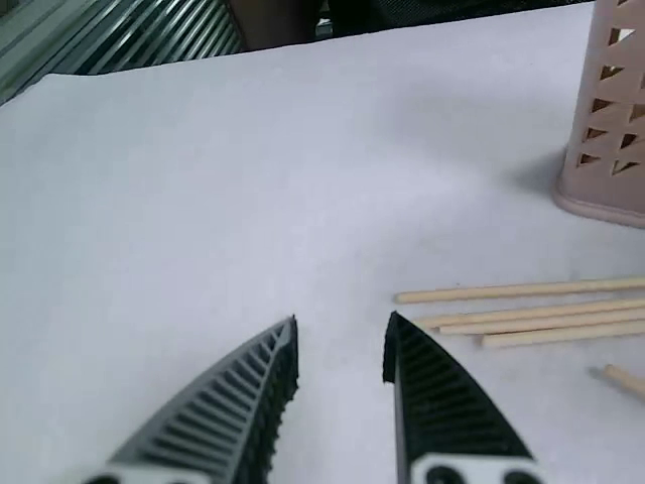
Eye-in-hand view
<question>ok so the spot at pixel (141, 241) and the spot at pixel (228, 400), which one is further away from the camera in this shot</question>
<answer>the spot at pixel (141, 241)</answer>
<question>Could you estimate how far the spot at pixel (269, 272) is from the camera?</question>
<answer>27.0 centimetres</answer>
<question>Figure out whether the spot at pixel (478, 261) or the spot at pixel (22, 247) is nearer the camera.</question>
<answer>the spot at pixel (478, 261)</answer>
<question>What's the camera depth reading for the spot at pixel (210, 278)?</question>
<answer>27.8 centimetres</answer>
